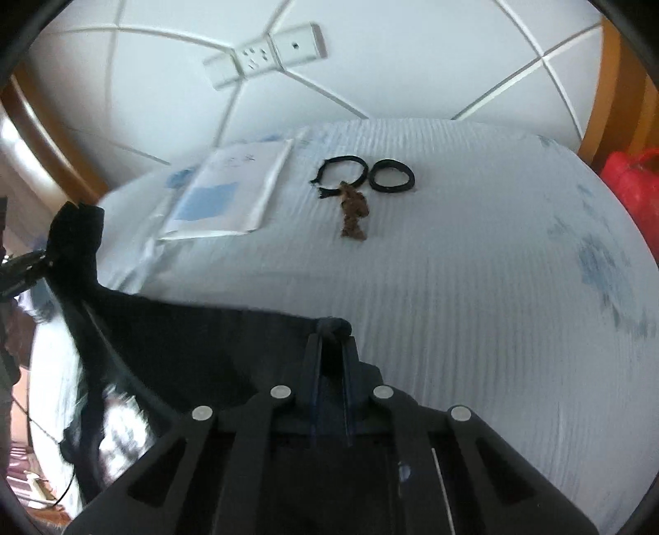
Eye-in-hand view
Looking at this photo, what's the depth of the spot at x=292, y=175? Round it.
It's about 31cm away.
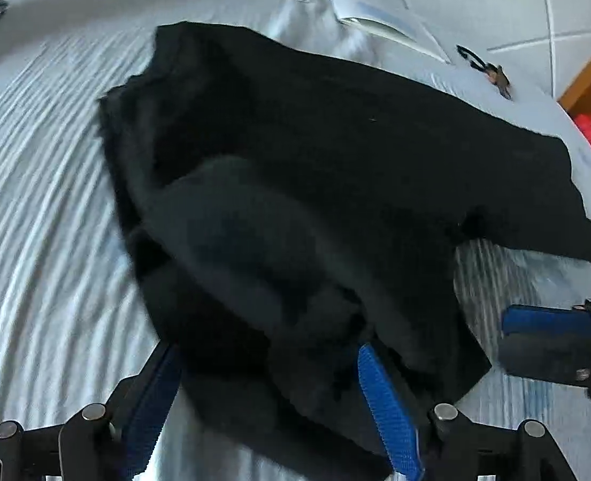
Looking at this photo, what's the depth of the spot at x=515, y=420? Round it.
It's about 16cm away.
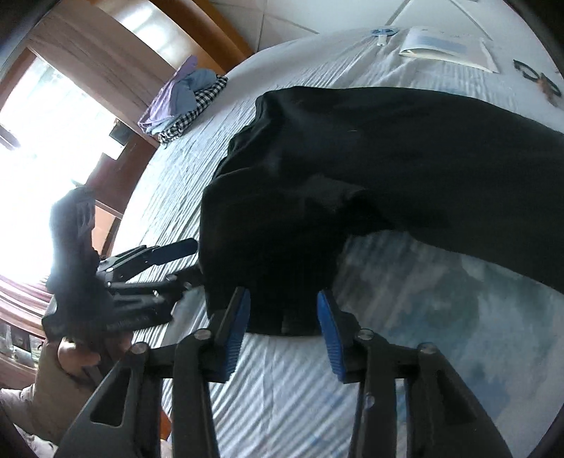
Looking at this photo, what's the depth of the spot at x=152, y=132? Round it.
It's about 54cm away.
